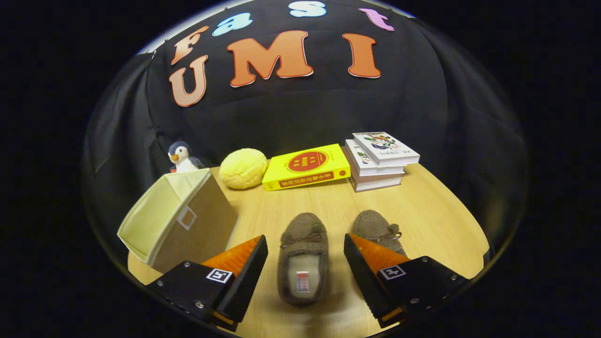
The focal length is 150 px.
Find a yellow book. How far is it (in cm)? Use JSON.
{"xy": [318, 165], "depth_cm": 45.1}
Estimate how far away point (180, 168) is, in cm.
46.3
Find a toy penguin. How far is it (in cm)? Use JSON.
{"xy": [186, 162], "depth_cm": 47.5}
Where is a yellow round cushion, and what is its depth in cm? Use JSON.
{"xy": [242, 168], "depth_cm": 41.7}
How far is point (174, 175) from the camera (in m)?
0.287
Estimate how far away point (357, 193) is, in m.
0.406
